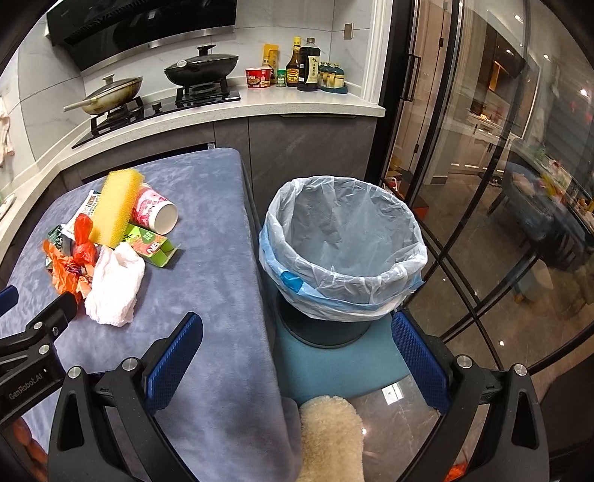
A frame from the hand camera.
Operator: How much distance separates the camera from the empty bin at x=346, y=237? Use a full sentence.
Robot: The estimated depth of the empty bin at x=346, y=237 from the camera is 510 mm.
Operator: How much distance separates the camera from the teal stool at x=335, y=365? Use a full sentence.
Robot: The estimated depth of the teal stool at x=335, y=365 from the camera is 446 mm.
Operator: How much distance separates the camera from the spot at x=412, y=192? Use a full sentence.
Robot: The estimated depth of the spot at x=412, y=192 from the camera is 779 mm.
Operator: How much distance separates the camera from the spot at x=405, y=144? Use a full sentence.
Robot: The estimated depth of the spot at x=405, y=144 from the camera is 851 mm.
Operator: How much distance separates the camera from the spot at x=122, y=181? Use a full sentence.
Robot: The estimated depth of the spot at x=122, y=181 from the camera is 268 mm.
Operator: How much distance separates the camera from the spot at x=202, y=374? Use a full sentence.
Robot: The estimated depth of the spot at x=202, y=374 from the camera is 188 mm.
